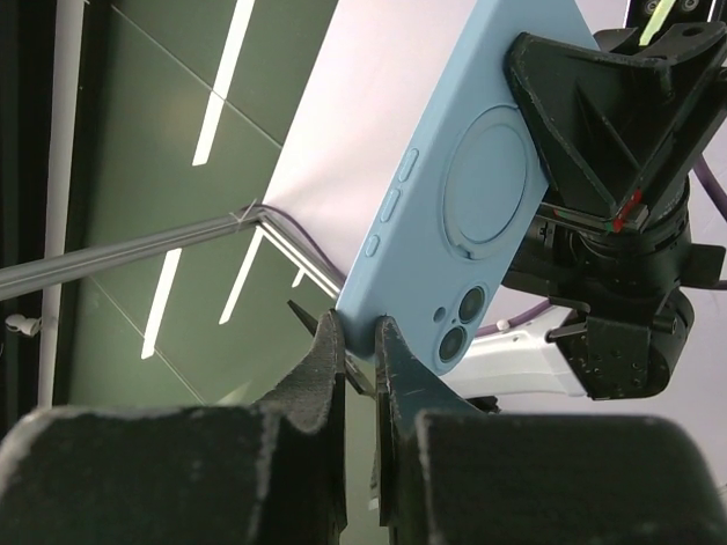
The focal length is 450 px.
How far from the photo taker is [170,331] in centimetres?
186.4

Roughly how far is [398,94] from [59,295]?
206.5cm

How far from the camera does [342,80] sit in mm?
779

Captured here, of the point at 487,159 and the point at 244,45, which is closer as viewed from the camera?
the point at 487,159

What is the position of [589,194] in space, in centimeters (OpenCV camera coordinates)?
(9.2, -3.2, 18.3)

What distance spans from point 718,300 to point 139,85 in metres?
1.798

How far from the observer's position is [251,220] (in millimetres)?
941

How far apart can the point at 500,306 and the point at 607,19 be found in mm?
417

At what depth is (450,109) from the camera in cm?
14.5

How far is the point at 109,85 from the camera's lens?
1.732m

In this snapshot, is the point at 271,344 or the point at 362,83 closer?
the point at 362,83

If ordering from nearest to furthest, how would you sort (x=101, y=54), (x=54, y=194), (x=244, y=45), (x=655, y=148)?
(x=655, y=148), (x=244, y=45), (x=101, y=54), (x=54, y=194)

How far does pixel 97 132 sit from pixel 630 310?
82.88 inches

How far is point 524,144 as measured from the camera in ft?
0.576

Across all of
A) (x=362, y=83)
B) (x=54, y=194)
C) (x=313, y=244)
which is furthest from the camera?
(x=54, y=194)

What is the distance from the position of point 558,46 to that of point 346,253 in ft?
2.449

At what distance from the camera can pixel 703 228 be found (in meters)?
0.572

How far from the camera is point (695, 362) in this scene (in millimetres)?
619

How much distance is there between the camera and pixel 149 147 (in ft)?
5.573

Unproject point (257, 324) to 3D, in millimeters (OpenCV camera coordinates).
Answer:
(-356, 175, 1530)

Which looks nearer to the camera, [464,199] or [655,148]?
[464,199]

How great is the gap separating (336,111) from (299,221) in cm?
24.1

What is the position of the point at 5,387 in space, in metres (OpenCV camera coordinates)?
(-1.721, 0.551, 2.170)
